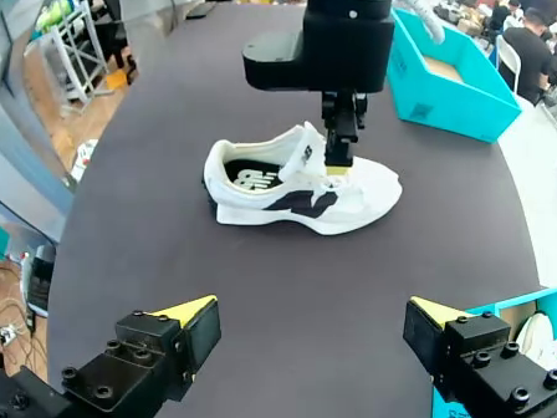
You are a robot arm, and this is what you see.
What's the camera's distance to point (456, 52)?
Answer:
0.594 m
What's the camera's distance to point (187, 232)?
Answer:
0.379 m
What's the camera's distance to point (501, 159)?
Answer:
0.483 m
